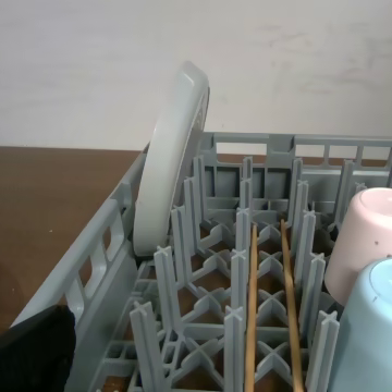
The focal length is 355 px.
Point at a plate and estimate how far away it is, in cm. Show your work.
Location: (168, 153)
Edge pixels: (138, 256), (197, 69)
Span in the image = √((197 − 138)² + (256 − 69)²) = 196 px
True span ≈ 15.3 cm
Depth = focal length × true span / span in the image = 355 × 15.3 / 196 = 27.7 cm
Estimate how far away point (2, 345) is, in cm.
6.9
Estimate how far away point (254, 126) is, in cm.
61.2
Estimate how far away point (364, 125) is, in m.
0.599
